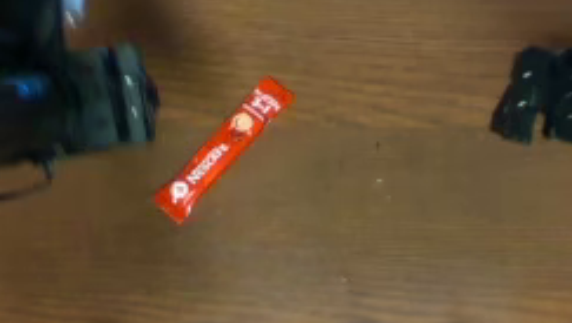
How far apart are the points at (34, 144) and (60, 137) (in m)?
0.027
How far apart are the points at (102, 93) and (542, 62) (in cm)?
30.2
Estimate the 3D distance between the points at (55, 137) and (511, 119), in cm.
30.7
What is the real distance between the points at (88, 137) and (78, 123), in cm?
1.1
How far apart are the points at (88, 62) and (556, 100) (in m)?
0.312
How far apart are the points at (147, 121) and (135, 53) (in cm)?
4.6
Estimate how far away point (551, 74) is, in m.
0.743
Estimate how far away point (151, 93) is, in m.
0.783
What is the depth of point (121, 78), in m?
0.719
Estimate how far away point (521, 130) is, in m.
0.745
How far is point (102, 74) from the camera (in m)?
0.700
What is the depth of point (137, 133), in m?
0.720
